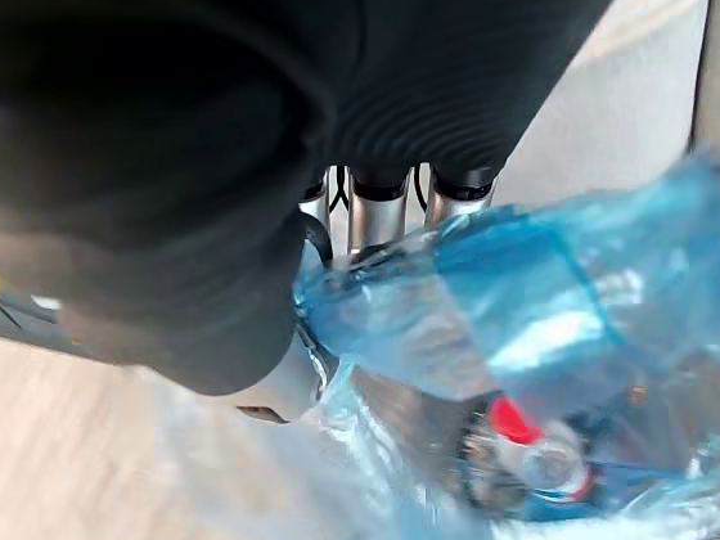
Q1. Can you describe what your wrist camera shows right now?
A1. My dark hand, with silvery metal finger segments, fills the upper left of the view and is up against a crinkled, see-through blue plastic item. Below it is more clear bluish plastic, with something red and white showing among it. The background is a blurry pale beige and light grey.

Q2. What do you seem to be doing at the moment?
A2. I seem to be handling blue plastic packaging, perhaps bagging or throwing something away.

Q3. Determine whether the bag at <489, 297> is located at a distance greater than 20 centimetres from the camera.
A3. Nope

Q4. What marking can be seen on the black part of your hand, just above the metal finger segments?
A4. Fine curved ridges or lines

